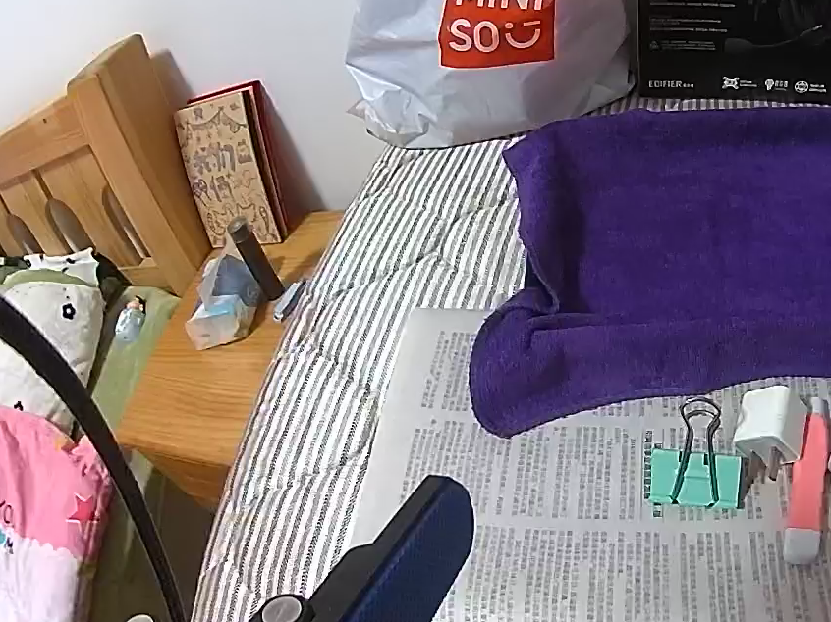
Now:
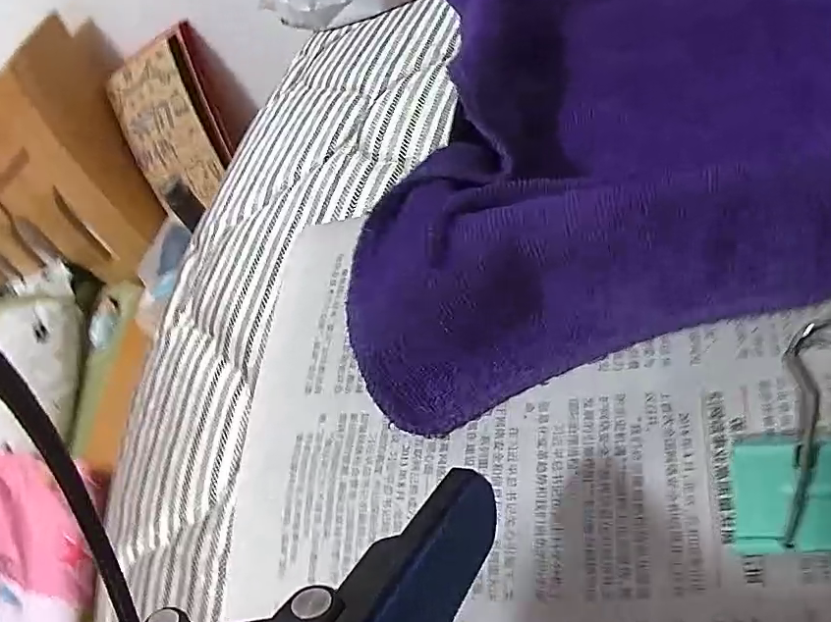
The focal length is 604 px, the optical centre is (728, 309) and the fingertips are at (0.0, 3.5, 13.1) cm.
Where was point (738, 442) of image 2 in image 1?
[656, 454]
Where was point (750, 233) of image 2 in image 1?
[677, 356]
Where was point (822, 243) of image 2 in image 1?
[710, 364]
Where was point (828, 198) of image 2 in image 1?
[715, 343]
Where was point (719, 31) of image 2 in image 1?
[680, 223]
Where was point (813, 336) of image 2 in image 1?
[689, 406]
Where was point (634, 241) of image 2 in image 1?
[619, 354]
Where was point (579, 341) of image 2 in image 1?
[585, 399]
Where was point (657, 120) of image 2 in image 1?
[637, 279]
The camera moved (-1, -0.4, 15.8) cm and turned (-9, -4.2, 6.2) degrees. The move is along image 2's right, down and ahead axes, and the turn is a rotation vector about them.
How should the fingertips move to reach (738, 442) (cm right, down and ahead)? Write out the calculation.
Match in image 1: (656, 454)
Lens distortion: small
Without the rotation = (656, 454) rotated by (9, 4.2, -6.2) degrees = (712, 360)
Shift in y = 360 - 442 = -82 px
Pixels from centre = 360 - 309 = 51 px
Depth = (focal length * move down - pixels from centre * move ahead) / shift = (604 * (-0.4) - 51 * 15.8) / (-82) = (-241.6 - 805.8) / (-82) = -1047.4 / (-82) = 12.8 cm
Right of the camera = (x - centre x) * depth / focal length = (738 - 728) * 12.8 / 604 = 0.2 cm
Down from the camera = (y - centre y) * depth / focal length = (442 - 309) * 12.8 / 604 = 2.8 cm
Offset = (right, down, depth) - fingertips = (0.2, 2.8, 12.8) - (0.0, 3.5, 13.1) = (0.2, -0.7, -0.3) cm
Between the fingers? yes
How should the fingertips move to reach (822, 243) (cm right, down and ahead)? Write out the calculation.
Match in image 1: (710, 364)
Lens distortion: small
Without the rotation = (710, 364) rotated by (9, 4.2, -6.2) degrees = (755, 268)
Shift in x = 755 - 822 = -67 px
Pixels from centre = 755 - 728 = 27 px
Depth = (focal length * move right - pixels from centre * move ahead) / shift = (604 * (-1) - 27 * 15.8) / (-67) = (-604 - 426.6) / (-67) = -1030.6 / (-67) = 15.4 cm
Right of the camera = (x - centre x) * depth / focal length = (822 - 728) * 15.4 / 604 = 2.4 cm
Down from the camera = (y - centre y) * depth / focal length = (243 - 309) * 15.4 / 604 = -1.7 cm
Offset = (right, down, depth) - fingertips = (2.4, -1.7, 15.4) - (0.0, 3.5, 13.1) = (2.4, -5.2, 2.3) cm
Between the fingers? no
